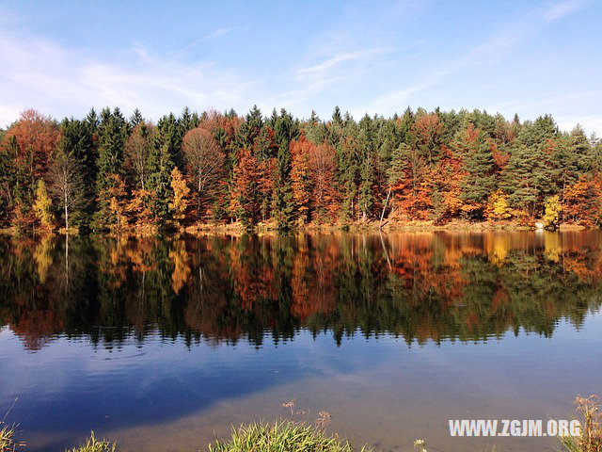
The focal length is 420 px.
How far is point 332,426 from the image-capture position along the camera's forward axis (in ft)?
22.9

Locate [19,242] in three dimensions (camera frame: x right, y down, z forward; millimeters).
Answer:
(-31297, 1829, 46312)

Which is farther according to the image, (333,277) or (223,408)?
(333,277)

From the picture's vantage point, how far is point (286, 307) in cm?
1576

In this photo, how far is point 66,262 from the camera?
94.9 feet

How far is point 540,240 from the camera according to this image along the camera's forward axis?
44875mm

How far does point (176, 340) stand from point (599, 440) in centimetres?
1002

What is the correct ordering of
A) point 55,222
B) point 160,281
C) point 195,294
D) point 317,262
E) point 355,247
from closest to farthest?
1. point 195,294
2. point 160,281
3. point 317,262
4. point 355,247
5. point 55,222

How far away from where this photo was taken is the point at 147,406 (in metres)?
7.87

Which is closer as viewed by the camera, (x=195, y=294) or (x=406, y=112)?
(x=195, y=294)

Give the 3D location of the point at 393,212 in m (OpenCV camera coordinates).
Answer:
(15.28, -2.25, 68.75)

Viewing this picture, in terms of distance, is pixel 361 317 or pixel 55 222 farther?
pixel 55 222

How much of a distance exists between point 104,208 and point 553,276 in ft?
193

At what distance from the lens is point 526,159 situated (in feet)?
205

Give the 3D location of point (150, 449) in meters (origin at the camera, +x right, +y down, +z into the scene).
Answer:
(-2.29, 3.41, 6.37)

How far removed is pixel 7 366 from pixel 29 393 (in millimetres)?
2239

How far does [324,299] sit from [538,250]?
26.4 m

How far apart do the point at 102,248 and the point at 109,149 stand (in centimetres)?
3023

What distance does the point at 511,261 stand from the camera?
28.0 meters

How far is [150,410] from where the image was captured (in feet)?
25.3

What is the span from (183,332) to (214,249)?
25.7 metres

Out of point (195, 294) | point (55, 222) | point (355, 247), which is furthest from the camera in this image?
point (55, 222)

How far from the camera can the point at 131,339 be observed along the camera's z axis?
1217cm
